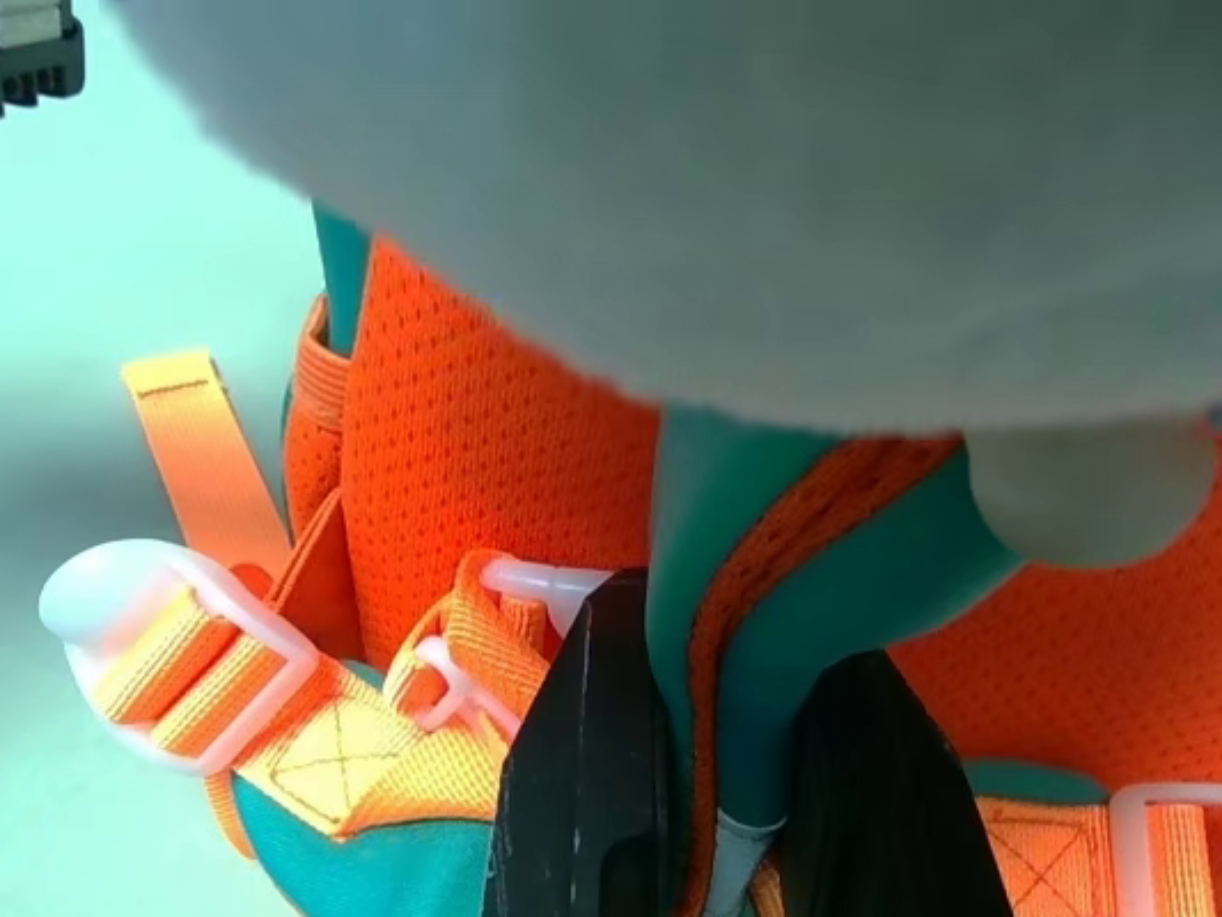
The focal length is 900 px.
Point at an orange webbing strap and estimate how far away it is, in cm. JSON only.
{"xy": [223, 505], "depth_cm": 25.8}
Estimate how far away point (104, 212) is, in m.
0.360
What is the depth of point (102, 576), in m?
0.123
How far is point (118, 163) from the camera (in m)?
0.388
